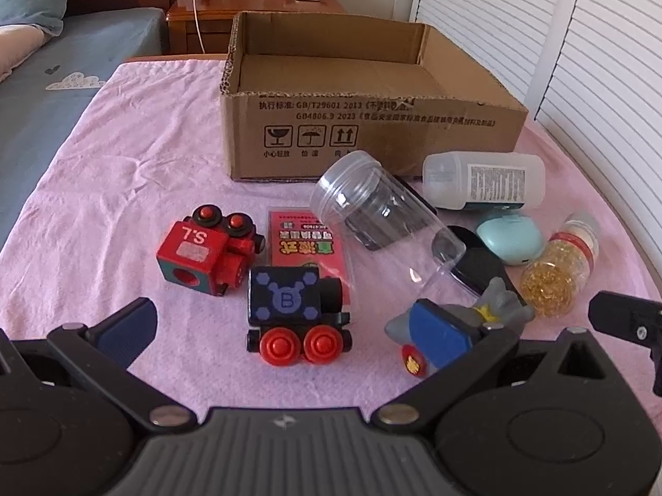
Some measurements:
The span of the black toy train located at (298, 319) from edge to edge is 2.0 in.
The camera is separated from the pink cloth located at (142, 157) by 12.6 in.
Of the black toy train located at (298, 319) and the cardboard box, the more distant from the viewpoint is the cardboard box.
